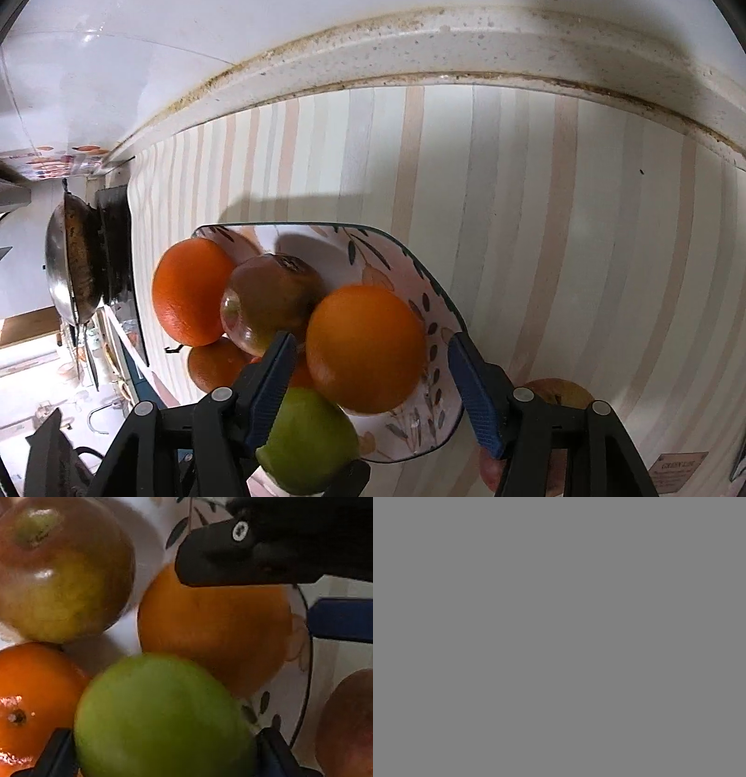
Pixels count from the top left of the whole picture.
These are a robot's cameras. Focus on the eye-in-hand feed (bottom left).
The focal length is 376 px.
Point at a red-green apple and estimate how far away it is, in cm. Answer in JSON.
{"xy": [55, 567], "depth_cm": 12.4}
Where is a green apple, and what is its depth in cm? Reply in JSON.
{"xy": [162, 747], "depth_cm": 9.2}
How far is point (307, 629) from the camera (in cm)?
17.1
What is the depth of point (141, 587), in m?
0.184
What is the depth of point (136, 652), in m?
0.181
